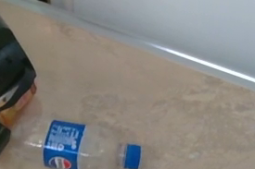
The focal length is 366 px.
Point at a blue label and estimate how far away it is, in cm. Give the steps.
Location: (65, 146)
Endpoints: (58, 168), (66, 122)
Apparent span = √((66 - 58)² + (168 - 122)²) = 47 px
Physical span ≈ 5.8 cm
Distance from the camera = focal length × physical span / apparent span = 366 × 5.8 / 47 = 45.2 cm
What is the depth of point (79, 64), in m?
0.605
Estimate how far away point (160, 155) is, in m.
0.473
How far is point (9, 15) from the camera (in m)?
0.720
